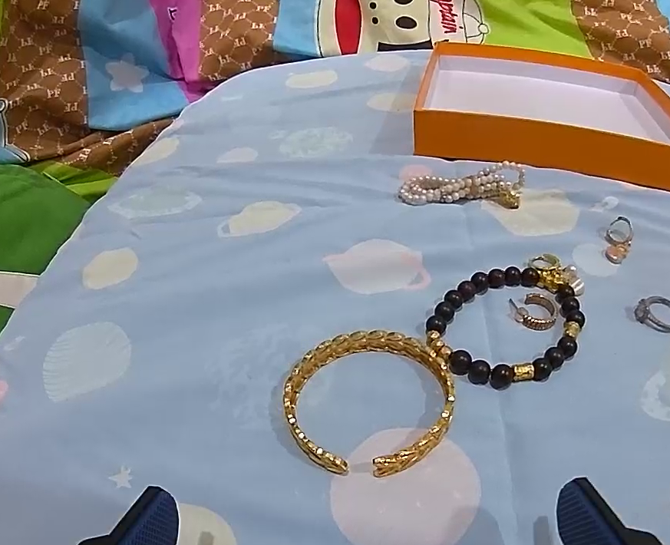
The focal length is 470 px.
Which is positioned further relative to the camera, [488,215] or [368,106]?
[368,106]

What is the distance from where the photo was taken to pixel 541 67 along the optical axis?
398 millimetres

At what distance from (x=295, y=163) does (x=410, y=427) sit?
0.660 feet

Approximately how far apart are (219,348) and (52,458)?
8.5cm

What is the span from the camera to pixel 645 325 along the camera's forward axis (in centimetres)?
16.8

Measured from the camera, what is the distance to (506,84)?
391mm

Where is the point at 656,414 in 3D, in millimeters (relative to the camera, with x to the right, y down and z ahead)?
(117, 47, 137)

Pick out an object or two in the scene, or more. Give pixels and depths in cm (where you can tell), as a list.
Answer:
- gold open bangle [370,397]
- silver ring [658,315]
- pearl bracelet [460,186]
- black bead bracelet [506,328]
- empty orange box [564,146]: 25.3 cm

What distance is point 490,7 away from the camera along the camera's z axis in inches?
20.60

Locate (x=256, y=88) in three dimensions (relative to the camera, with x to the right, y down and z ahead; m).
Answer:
(-0.078, -0.185, 0.443)

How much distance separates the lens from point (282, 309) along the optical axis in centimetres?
20.0

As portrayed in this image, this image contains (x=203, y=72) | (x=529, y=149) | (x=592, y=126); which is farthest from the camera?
(x=203, y=72)

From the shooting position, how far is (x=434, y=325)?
179mm

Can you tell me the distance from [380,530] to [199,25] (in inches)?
25.67

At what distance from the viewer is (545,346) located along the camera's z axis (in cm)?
16.8

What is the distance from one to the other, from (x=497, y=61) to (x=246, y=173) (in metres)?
0.277

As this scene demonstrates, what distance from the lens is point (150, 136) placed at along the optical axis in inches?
22.87

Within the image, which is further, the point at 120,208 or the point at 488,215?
the point at 120,208
